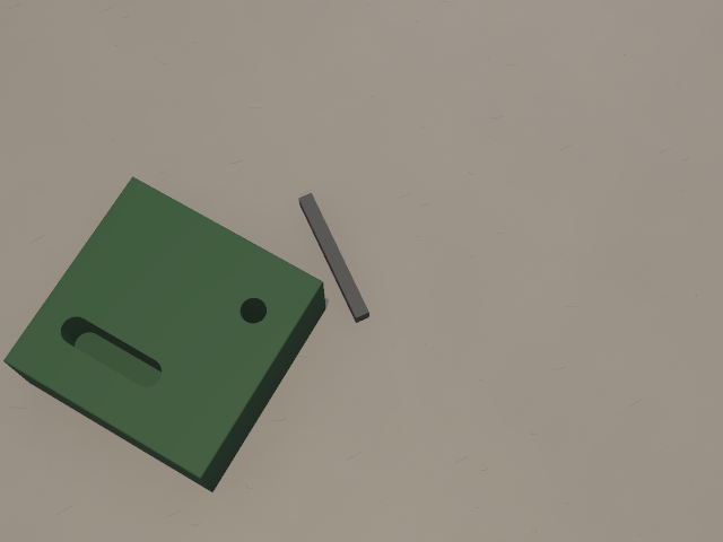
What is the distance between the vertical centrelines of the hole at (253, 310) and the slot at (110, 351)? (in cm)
8
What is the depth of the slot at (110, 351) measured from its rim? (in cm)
3
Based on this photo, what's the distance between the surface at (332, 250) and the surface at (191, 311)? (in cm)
10
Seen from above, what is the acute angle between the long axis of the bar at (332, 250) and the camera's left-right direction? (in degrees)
65
